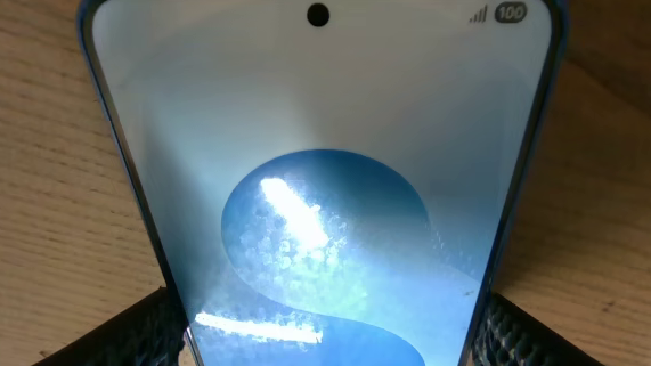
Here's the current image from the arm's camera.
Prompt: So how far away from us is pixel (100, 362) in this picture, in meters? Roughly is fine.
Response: Looks like 0.06 m.

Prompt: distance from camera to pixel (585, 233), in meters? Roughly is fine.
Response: Depth: 0.09 m.

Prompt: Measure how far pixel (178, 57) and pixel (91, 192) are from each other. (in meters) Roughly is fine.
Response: It comes to 0.04 m.

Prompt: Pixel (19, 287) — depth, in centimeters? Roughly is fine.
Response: Close to 11 cm.

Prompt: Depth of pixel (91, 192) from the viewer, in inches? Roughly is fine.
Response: It's 3 in away.

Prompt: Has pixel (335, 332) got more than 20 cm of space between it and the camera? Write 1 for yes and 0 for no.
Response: 0

